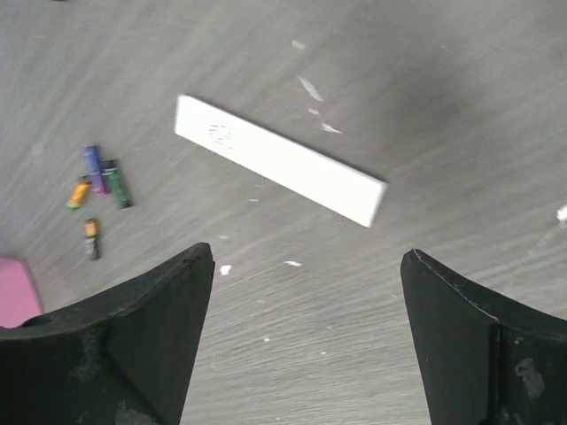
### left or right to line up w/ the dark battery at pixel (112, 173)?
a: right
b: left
b

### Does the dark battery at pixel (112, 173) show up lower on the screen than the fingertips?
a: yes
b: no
b

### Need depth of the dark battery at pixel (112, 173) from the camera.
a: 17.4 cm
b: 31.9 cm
b

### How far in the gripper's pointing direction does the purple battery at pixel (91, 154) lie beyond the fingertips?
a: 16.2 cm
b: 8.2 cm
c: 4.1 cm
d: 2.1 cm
a

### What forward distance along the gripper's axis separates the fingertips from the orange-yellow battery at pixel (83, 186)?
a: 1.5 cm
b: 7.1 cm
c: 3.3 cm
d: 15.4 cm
d

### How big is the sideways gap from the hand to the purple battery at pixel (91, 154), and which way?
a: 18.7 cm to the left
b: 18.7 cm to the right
a

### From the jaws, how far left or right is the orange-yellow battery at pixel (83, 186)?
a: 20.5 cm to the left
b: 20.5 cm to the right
a

